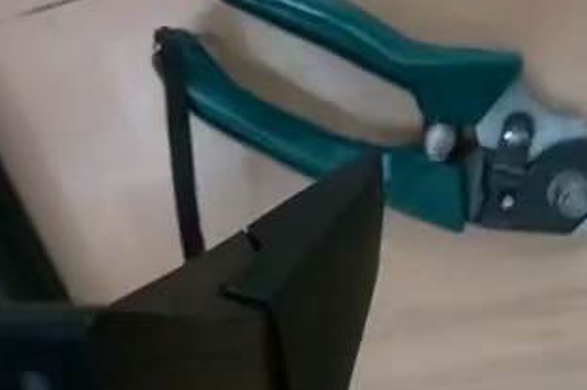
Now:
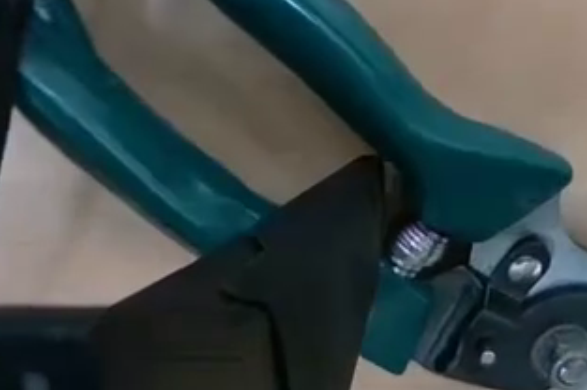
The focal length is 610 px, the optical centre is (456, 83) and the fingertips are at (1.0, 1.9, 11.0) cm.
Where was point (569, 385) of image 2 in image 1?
[577, 212]
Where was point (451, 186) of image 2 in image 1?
[437, 92]
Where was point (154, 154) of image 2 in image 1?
[275, 118]
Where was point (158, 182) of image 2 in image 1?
[280, 140]
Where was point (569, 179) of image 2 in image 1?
[517, 64]
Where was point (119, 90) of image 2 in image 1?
[243, 93]
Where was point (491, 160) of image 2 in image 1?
[458, 66]
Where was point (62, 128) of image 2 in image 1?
[221, 120]
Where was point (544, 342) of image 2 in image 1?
[547, 185]
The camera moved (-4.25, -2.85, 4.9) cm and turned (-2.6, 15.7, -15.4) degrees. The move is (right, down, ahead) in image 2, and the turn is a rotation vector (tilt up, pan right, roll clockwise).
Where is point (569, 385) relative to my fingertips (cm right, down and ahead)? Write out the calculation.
In image 1: (577, 212)
Lens distortion: small
With the camera's turn undone = (577, 212) rotated by (2.6, -15.7, 15.4) degrees = (376, 187)
Shift in y = 187 - 385 = -198 px
Pixels from centre = 187 - 83 = 104 px
Depth = (focal length * move down - pixels from centre * move ahead) / shift = (610 * (-2.85) - 104 * 4.9) / (-198) = (-1738.5 - 509.6) / (-198) = -2248.1 / (-198) = 11.4 cm
Right of the camera = (x - centre x) * depth / focal length = (569 - 456) * 11.4 / 610 = 2.1 cm
Down from the camera = (y - centre y) * depth / focal length = (385 - 83) * 11.4 / 610 = 5.6 cm
Offset = (right, down, depth) - fingertips = (2.1, 5.6, 11.4) - (1.0, 1.9, 11.0) = (1.1, 3.7, 0.4) cm
Is that point where the fingertips would close? no
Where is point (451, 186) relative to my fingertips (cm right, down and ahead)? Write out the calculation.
In image 1: (437, 92)
Lens distortion: small
With the camera's turn undone = (437, 92) rotated by (2.6, -15.7, 15.4) degrees = (268, 35)
Shift in x = 268 - 451 = -183 px
Pixels from centre = 268 - 456 = -188 px
Depth = (focal length * move right - pixels from centre * move ahead) / shift = (610 * (-4.25) - (-188) * 4.9) / (-183) = (-2592.5 - (-921.2)) / (-183) = -1671.3 / (-183) = 9.1 cm
Right of the camera = (x - centre x) * depth / focal length = (451 - 456) * 9.1 / 610 = -0.1 cm
Down from the camera = (y - centre y) * depth / focal length = (186 - 83) * 9.1 / 610 = 1.5 cm
Offset = (right, down, depth) - fingertips = (-0.1, 1.5, 9.1) - (1.0, 1.9, 11.0) = (-1.1, -0.4, -1.9) cm
Is that point where the fingertips would close? yes
